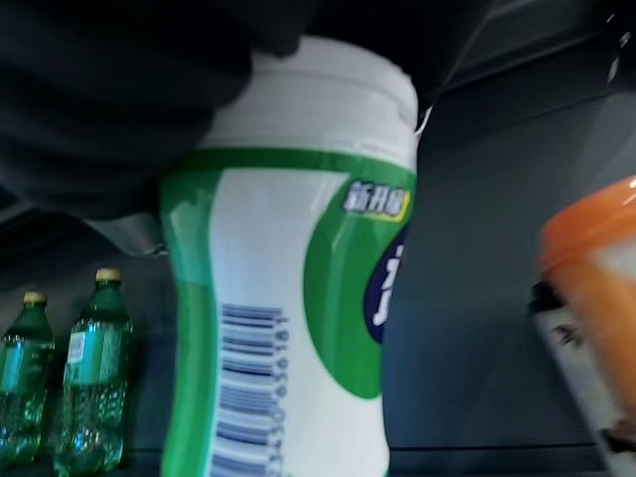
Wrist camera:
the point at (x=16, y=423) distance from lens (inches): 15
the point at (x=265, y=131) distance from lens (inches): 2
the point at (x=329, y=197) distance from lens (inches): 2
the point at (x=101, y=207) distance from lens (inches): 3
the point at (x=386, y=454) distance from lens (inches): 3
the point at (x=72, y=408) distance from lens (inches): 13
